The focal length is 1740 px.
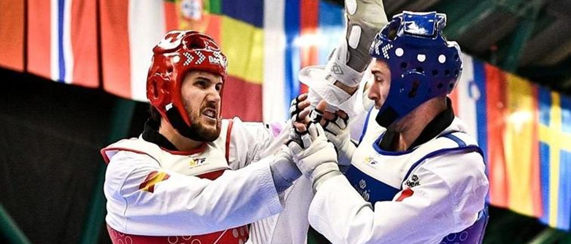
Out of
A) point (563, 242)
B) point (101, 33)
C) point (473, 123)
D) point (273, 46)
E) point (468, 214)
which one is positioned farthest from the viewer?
point (563, 242)

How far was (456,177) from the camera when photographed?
250 inches

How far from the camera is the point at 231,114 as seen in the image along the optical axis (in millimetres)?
14367

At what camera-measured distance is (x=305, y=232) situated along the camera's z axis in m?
7.66

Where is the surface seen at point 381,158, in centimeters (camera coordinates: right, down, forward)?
(38, 14, 682)

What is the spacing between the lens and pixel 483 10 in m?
21.2

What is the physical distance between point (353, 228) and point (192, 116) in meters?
1.13

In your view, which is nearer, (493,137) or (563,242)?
(493,137)

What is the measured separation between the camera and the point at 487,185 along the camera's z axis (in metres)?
6.59

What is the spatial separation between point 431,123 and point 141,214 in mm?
1179

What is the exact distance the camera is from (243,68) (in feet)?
49.2

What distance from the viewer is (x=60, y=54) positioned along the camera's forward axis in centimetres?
1264

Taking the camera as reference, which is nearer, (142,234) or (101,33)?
(142,234)

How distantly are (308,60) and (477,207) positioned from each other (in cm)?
976

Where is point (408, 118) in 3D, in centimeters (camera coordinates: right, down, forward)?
(48, -1, 677)

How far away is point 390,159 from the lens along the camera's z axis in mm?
6758

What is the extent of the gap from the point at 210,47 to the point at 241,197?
102cm

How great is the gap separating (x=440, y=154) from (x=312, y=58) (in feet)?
32.6

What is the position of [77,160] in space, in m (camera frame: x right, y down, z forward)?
(-1.81, 0.34, 15.21)

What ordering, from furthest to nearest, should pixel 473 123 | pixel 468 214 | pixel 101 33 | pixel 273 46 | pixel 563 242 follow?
1. pixel 563 242
2. pixel 473 123
3. pixel 273 46
4. pixel 101 33
5. pixel 468 214

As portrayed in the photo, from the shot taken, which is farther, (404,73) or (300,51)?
(300,51)

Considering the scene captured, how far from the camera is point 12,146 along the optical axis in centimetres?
1412

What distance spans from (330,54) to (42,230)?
7664 mm
